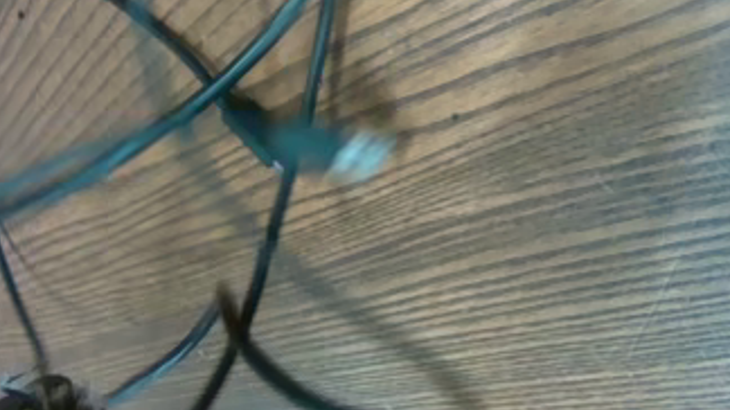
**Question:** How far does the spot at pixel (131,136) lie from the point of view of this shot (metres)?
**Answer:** Approximately 0.292 m.

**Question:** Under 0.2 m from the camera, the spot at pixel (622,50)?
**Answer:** yes

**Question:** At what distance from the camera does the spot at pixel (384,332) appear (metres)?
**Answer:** It's about 0.257 m away.

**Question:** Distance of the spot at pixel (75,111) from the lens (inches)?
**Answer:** 12.1 in, roughly.

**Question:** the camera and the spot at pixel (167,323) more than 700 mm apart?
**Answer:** no

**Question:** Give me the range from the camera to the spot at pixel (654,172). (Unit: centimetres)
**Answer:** 17.3 cm.

